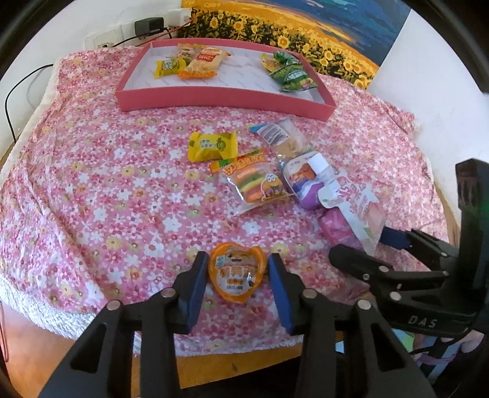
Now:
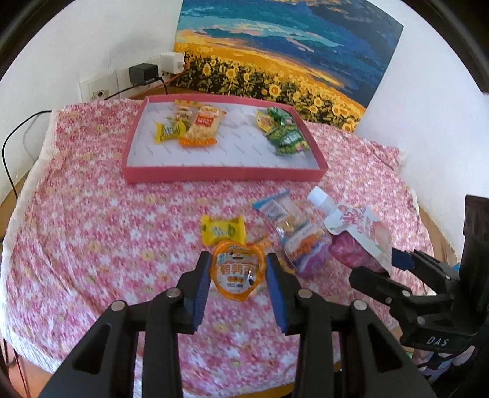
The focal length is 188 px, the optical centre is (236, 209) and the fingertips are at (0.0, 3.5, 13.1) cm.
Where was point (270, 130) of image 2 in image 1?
[274, 70]
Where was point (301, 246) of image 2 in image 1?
[303, 171]
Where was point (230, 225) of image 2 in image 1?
[220, 138]
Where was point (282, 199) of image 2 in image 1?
[284, 122]
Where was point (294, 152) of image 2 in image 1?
[299, 89]
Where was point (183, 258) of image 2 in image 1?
[165, 173]
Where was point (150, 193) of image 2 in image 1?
[142, 116]
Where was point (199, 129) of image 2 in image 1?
[200, 63]
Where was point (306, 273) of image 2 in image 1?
[309, 203]
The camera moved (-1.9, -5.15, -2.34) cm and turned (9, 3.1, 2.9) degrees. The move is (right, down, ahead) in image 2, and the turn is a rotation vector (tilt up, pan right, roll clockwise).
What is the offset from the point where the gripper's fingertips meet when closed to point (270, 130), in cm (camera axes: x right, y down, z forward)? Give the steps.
Match in image 1: (274, 70)
Lens distortion: too large to triangulate
Depth ~ 29.2 cm
Right of the camera ~ 5.5 cm
Down from the camera ~ -13.1 cm
Offset = (right, down, depth) - fingertips = (5.5, -13.1, 29.2) - (0.0, 3.5, 13.1) = (5.5, -16.6, 16.1) cm
Between the fingers? no
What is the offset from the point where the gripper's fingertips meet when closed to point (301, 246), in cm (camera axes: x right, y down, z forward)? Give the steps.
Match in image 1: (303, 171)
Lens distortion: too large to triangulate
Depth ~ 18.7 cm
Right of the camera ~ 6.8 cm
Down from the camera ~ 4.0 cm
Offset = (right, down, depth) - fingertips = (6.8, 4.0, 18.7) - (0.0, 3.5, 13.1) = (6.8, 0.5, 5.6) cm
Between the fingers? no
